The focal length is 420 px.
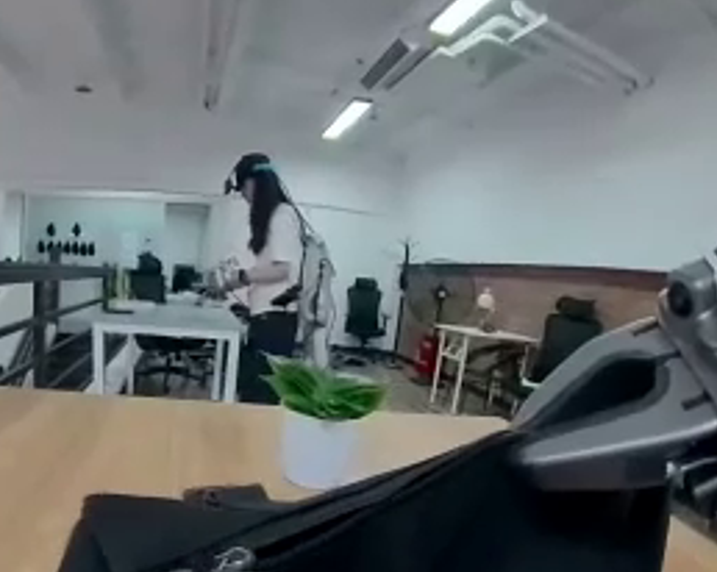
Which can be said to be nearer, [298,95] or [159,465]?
[159,465]

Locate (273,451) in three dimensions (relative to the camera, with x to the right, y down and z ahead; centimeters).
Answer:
(-11.3, 24.0, 57.6)

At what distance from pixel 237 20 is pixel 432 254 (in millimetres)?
3324

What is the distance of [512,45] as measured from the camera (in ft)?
9.588

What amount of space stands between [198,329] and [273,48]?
3.613 metres

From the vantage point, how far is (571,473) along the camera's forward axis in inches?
7.64

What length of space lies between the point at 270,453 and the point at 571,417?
444 mm

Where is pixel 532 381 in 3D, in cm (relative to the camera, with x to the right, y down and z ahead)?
(148.9, 75.0, 363.8)

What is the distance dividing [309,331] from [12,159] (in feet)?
17.090

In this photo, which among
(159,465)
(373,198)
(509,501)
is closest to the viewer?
(509,501)

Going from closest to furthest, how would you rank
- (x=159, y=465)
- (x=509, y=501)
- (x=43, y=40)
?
(x=509, y=501), (x=159, y=465), (x=43, y=40)

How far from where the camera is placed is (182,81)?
4.968 metres

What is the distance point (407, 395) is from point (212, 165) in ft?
13.220

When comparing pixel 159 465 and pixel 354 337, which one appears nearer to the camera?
pixel 159 465

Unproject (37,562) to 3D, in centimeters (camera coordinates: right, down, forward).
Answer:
(-24.8, 22.7, 22.3)

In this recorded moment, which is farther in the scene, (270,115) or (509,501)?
(270,115)

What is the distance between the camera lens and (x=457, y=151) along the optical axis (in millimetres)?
5158

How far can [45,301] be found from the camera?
1406 millimetres

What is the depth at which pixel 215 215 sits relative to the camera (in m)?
5.826

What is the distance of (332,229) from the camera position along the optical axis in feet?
19.715

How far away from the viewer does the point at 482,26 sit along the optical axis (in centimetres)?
278.6

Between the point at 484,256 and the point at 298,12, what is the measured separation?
9.651 ft

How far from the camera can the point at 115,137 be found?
5127mm
